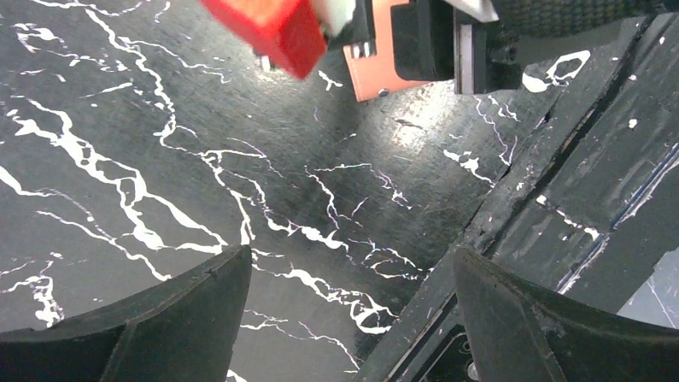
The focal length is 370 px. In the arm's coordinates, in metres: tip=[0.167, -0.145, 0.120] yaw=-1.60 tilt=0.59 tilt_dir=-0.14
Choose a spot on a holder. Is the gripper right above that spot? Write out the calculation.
Holder: at (384, 75)
Where the gripper would land: (340, 190)
Gap right in the image ≈ 0.027 m
Gap up in the image ≈ 0.073 m
Image right, in the arm's axes = (cos(yaw), sin(yaw)) = (cos(-1.60), sin(-1.60)) = (-0.029, -1.000)
Image up, in the arm's axes = (-sin(yaw), cos(yaw)) = (1.000, -0.029)
Move = gap right * image right + gap up * image up = 0.027 * (-0.029, -1.000) + 0.073 * (1.000, -0.029) = (0.072, -0.029) m
Target = tip + move = (0.167, -0.145) + (0.072, -0.029) = (0.239, -0.174) m
Distance to move = sqrt(0.072^2 + (-0.029)^2) = 0.078 m
Lined up (within 0.02 m)? 0.078 >= 0.02, so no
